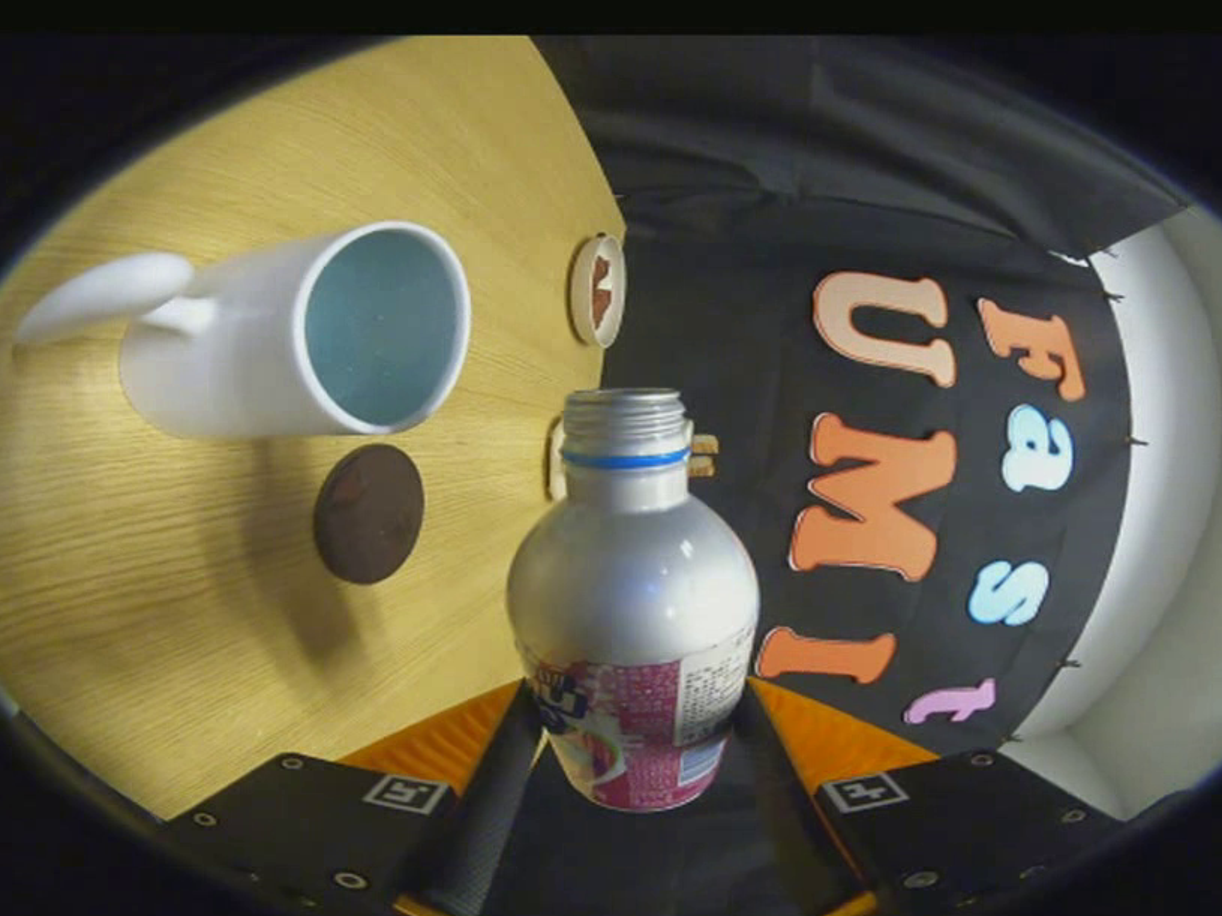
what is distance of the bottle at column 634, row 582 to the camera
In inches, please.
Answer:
4.1 inches.
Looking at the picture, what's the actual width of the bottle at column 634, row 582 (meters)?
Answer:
0.062 meters.
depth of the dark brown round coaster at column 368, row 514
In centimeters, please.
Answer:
25.6 centimeters.
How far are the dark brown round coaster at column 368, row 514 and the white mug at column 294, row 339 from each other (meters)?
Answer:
0.197 meters.
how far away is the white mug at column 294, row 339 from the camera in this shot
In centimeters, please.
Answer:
8.3 centimeters.
